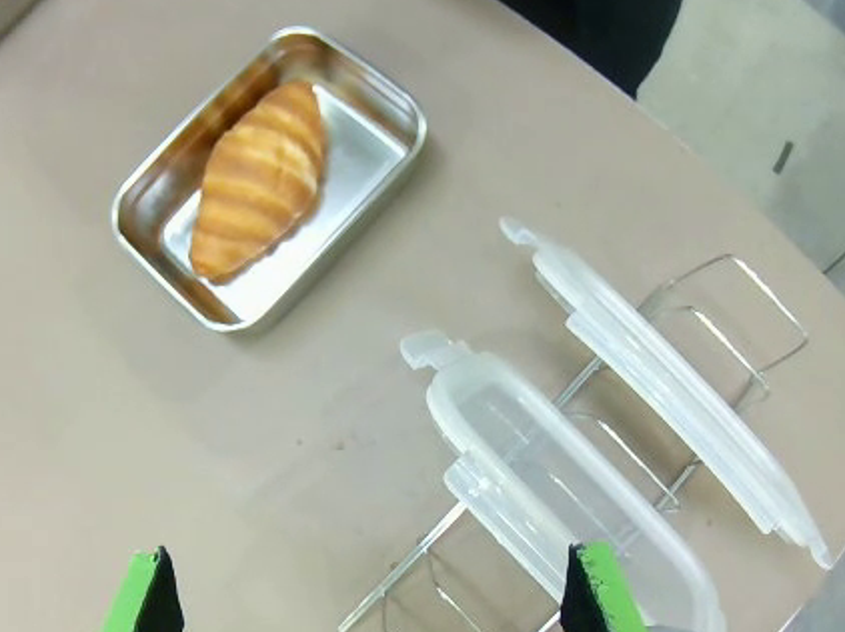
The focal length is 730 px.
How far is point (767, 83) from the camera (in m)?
1.292
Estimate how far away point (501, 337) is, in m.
0.439
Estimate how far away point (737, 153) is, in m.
1.285
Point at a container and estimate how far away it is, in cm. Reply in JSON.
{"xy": [375, 123], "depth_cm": 47.1}
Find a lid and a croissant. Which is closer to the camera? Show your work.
Lid: at (603, 321), depth ≈ 28.0 cm
Croissant: at (265, 173), depth ≈ 43.9 cm
Compare the depths: 28.0 < 43.9
Closer to the camera: lid
